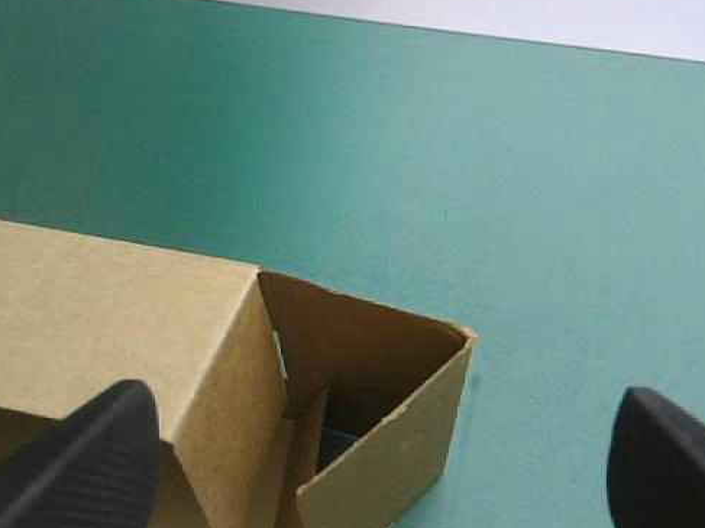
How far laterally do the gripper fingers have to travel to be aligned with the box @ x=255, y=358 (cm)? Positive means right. -6.3
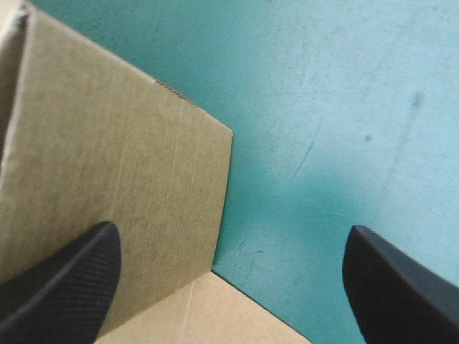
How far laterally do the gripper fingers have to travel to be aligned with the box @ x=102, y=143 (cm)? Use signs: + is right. -4.3
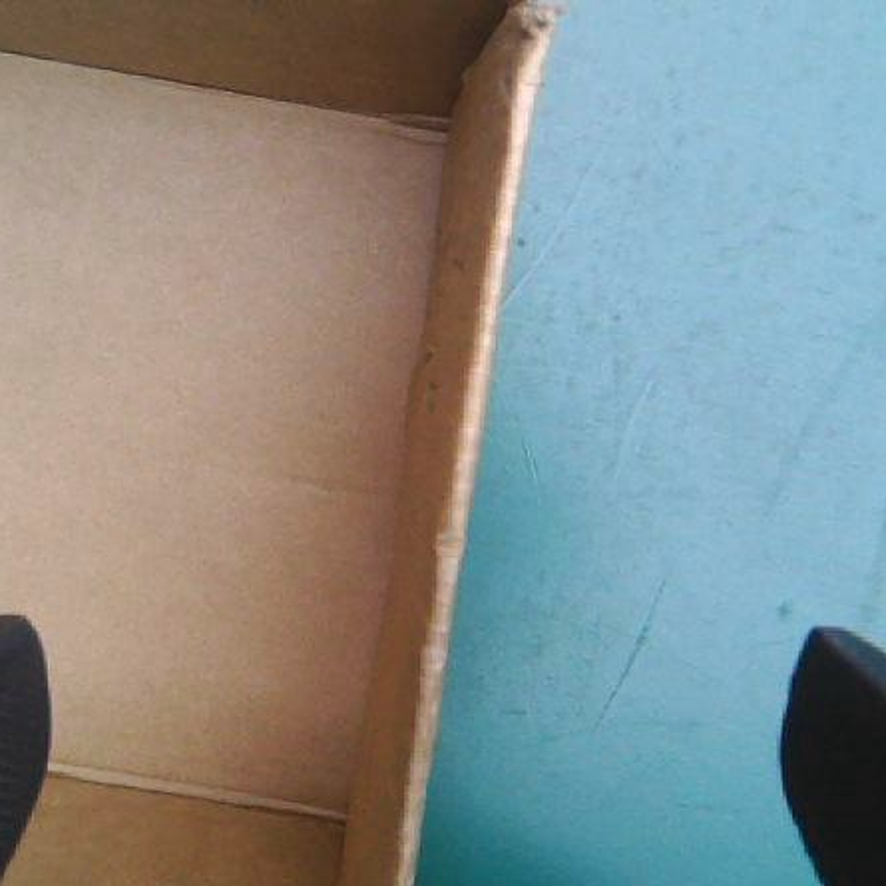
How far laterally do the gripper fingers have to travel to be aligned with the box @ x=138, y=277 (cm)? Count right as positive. -7.0
